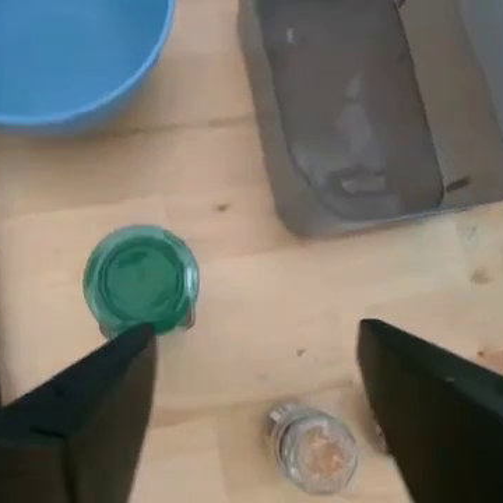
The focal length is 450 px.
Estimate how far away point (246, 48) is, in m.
0.30
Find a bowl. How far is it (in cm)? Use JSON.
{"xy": [35, 64], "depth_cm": 26.6}
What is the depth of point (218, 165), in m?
0.29
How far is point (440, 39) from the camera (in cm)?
30.8
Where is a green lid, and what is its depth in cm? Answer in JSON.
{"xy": [141, 273], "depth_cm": 17.1}
